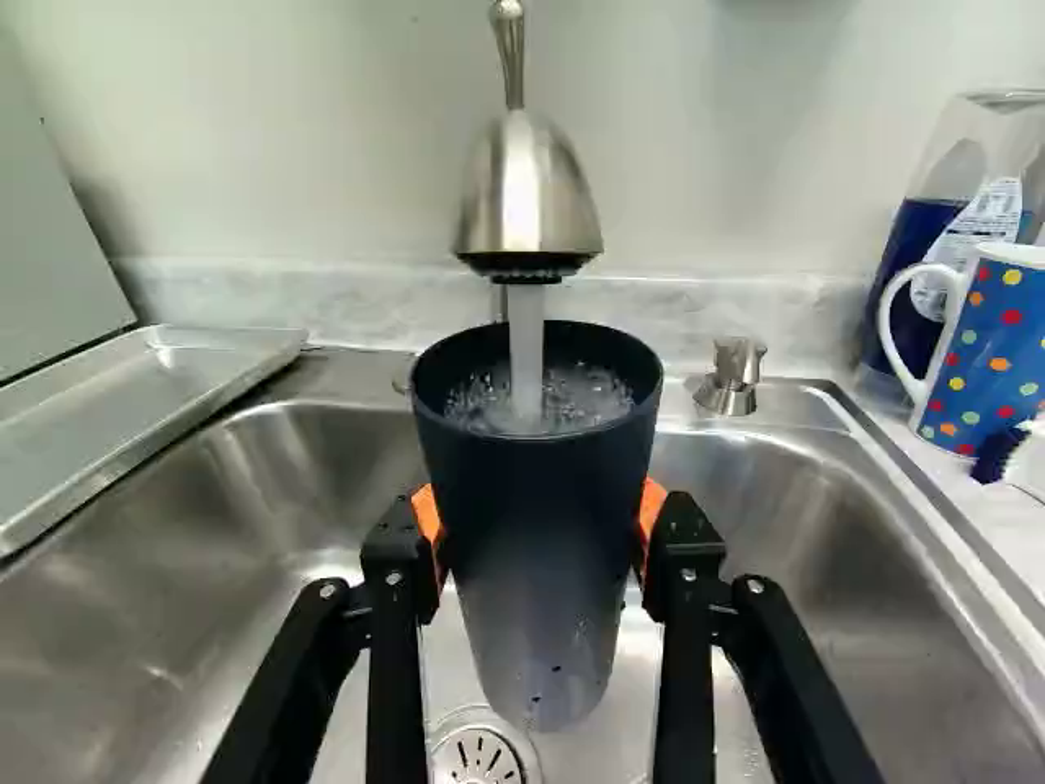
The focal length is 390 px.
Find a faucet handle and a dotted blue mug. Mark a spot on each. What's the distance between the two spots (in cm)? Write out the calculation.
Faucet handle: at (738, 355), depth ~ 33.0 cm
Dotted blue mug: at (982, 387), depth ~ 26.7 cm
Difference across the image ~ 14.7 cm
Depth difference = 33.0 - 26.7 = 6.3 cm
Distance = sqrt(difference across the image**2 + depth difference**2) = sqrt(14.7**2 + 6.3**2) = 16.0 cm
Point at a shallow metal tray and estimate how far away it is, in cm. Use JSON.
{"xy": [92, 415], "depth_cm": 37.0}
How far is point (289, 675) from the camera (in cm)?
9.5
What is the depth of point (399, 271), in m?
0.44
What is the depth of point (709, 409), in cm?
35.6
